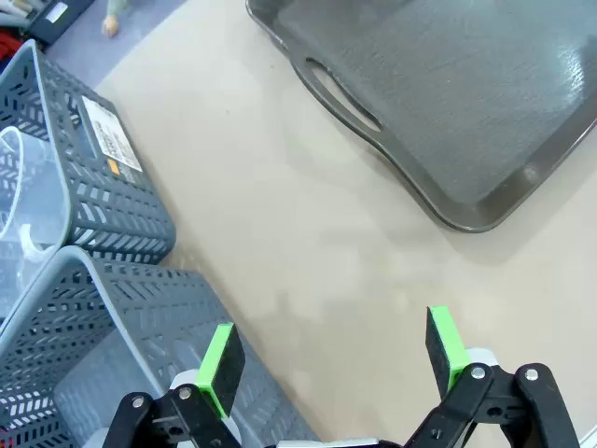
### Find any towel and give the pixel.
can't see any towel

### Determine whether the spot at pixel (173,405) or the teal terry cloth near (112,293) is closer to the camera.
teal terry cloth not visible

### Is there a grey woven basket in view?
yes

